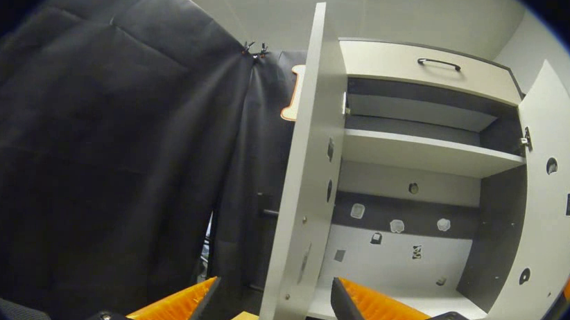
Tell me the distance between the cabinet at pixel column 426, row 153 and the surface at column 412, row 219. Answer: 24.7 cm
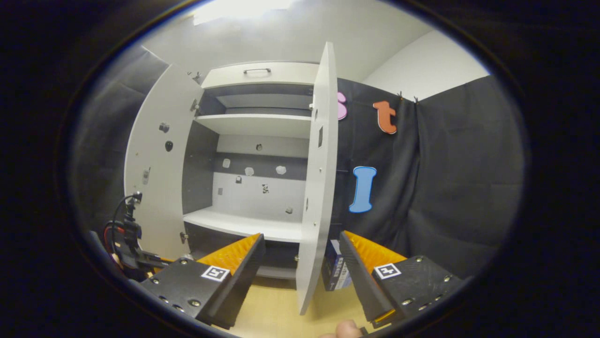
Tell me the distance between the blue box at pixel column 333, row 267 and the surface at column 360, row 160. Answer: 61.1 cm
